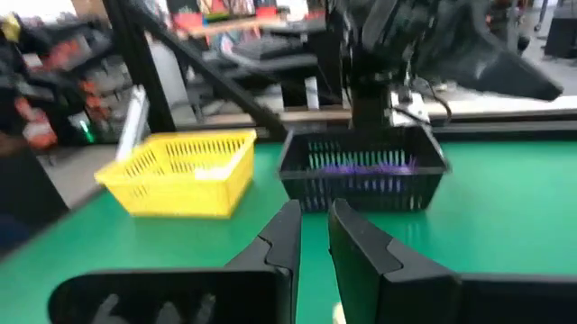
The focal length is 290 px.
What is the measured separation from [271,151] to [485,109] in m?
0.323

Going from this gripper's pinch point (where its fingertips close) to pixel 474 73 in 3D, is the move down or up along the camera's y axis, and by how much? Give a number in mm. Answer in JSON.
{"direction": "up", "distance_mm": 91}

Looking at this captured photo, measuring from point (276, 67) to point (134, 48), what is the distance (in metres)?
0.365

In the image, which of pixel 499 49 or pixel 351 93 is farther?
pixel 351 93

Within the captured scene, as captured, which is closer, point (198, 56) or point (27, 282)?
point (27, 282)

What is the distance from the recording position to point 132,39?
426mm

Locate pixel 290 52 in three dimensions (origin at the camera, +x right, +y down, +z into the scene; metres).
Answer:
(-0.002, -0.297, 0.783)

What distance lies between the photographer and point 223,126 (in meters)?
0.518

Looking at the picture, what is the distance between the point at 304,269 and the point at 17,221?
354 mm

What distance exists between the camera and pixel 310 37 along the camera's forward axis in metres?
0.746

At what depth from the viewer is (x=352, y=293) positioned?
0.257 ft

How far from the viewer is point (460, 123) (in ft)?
1.399

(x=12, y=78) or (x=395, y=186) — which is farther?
(x=12, y=78)

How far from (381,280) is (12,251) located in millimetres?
425

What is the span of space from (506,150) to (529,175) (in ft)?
0.207

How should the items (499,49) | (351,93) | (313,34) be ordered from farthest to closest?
1. (313,34)
2. (351,93)
3. (499,49)

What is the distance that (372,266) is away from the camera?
6.4 cm

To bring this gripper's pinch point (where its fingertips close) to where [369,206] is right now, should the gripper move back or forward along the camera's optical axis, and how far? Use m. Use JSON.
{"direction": "forward", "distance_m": 0.192}

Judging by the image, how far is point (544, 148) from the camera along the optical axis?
1.207 feet

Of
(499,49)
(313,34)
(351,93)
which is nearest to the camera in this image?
(499,49)

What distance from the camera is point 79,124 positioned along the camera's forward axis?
57.6cm

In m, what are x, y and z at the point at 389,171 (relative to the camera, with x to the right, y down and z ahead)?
(0.091, 0.008, 0.272)

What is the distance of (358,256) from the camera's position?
7.3cm

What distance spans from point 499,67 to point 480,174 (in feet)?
0.522

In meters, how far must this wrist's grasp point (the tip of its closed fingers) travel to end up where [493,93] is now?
0.207

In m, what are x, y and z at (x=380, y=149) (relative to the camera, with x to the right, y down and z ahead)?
(0.110, -0.016, 0.358)

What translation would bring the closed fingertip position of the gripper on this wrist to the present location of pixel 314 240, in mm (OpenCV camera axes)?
(11, 56, 171)
